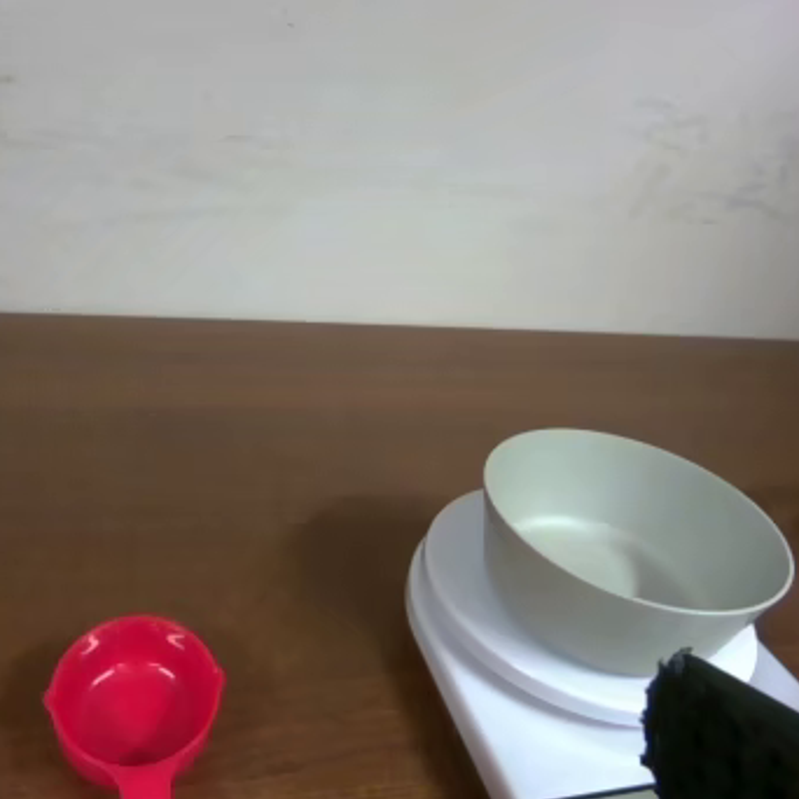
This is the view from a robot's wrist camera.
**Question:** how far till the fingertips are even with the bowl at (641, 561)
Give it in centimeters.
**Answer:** around 20.8 centimeters

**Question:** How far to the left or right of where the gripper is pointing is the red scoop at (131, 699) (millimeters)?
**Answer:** left by 64 millimeters

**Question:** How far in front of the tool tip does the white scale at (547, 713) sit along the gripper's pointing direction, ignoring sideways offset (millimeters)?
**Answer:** around 136 millimeters

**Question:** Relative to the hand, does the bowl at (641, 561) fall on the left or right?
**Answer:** right

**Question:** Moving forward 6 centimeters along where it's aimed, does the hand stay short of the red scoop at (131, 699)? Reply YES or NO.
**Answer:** YES

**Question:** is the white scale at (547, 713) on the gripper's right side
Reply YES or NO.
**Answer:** YES

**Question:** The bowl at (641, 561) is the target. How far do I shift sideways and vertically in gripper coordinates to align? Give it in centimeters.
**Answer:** right by 15.0 centimeters, down by 13.4 centimeters

